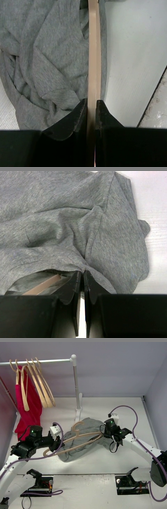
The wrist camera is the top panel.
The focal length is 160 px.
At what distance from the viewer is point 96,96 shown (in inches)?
4.82

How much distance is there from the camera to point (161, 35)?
389 millimetres

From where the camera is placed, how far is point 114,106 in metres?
0.35

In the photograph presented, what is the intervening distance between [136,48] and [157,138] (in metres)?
0.38

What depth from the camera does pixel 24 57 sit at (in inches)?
12.09

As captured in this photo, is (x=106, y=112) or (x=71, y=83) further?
(x=71, y=83)

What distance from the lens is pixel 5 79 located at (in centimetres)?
32.4

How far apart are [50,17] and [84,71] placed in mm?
126

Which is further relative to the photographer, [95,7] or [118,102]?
[118,102]

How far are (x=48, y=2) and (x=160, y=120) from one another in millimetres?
348

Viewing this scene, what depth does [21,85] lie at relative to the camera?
31.6cm

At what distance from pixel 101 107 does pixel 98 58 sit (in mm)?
42

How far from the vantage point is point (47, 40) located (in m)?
0.31

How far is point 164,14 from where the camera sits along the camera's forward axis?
40.1 centimetres

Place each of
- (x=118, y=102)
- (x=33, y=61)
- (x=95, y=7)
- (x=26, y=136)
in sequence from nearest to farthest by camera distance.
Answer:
(x=26, y=136)
(x=95, y=7)
(x=33, y=61)
(x=118, y=102)

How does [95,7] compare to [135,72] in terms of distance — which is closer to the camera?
[95,7]

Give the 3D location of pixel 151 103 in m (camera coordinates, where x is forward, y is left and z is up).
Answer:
(0.355, -0.155, -0.046)

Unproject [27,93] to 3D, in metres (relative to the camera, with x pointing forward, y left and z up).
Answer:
(0.323, 0.108, -0.020)

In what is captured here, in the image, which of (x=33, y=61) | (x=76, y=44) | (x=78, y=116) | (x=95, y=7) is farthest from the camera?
(x=76, y=44)

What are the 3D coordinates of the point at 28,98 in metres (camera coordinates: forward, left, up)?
(0.323, 0.106, -0.029)

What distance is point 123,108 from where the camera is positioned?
350 mm

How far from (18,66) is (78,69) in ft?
0.38

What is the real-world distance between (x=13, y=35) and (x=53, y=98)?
0.508 feet
